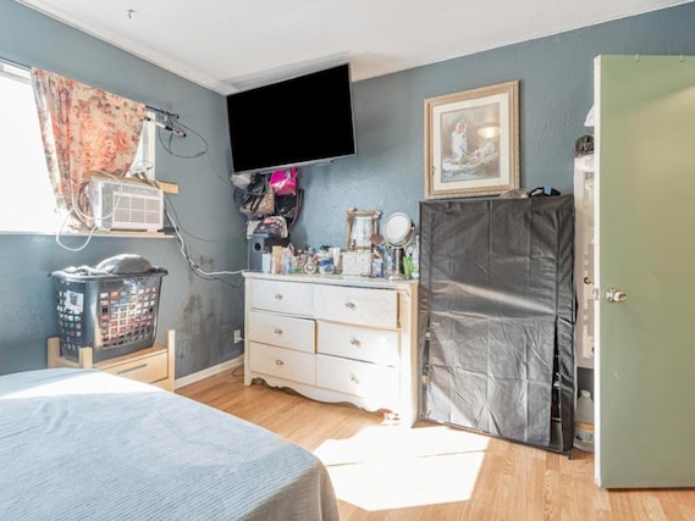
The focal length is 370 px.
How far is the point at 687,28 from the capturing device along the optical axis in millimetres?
1923

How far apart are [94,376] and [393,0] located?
224cm

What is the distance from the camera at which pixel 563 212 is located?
1.89 metres

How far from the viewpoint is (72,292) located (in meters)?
1.96

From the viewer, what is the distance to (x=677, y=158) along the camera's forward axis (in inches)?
61.6

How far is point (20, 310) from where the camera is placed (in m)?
1.98

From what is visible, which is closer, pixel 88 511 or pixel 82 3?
pixel 88 511

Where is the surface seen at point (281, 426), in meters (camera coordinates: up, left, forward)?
(-0.99, 0.39, 2.20)

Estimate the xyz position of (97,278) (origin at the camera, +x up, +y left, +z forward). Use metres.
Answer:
(-0.09, 1.26, 1.88)

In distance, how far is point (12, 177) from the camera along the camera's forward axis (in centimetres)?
202

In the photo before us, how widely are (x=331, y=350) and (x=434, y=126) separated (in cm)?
170

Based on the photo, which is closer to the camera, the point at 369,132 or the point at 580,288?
the point at 580,288

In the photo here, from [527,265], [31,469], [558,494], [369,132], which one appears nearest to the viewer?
[31,469]

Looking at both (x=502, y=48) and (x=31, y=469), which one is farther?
(x=502, y=48)

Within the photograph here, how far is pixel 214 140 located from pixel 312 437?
7.85 feet

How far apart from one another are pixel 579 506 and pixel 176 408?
64.2 inches

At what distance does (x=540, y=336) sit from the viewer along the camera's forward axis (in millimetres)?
1932

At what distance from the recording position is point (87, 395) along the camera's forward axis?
121 centimetres

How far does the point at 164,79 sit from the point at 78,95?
0.68 metres

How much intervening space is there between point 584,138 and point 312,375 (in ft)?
7.15

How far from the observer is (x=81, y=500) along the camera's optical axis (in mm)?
721

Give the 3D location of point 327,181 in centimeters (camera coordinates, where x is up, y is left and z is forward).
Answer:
(65, 16, 299)

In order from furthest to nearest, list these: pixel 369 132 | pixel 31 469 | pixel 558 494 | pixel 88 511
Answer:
pixel 369 132, pixel 558 494, pixel 31 469, pixel 88 511
